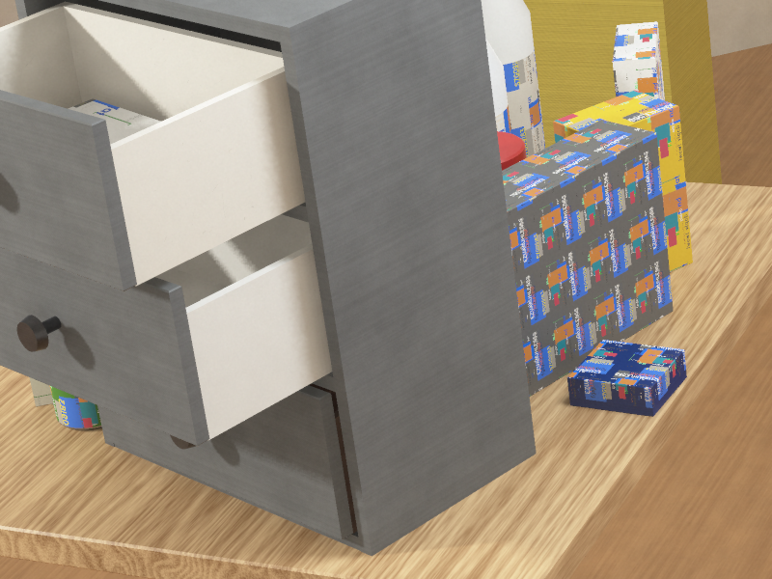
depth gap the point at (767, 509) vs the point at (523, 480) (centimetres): 148
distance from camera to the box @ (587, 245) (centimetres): 213
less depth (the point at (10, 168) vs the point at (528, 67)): point at (10, 168)
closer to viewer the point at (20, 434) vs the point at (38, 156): point at (38, 156)
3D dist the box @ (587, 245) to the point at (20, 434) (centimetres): 51
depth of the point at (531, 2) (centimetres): 409
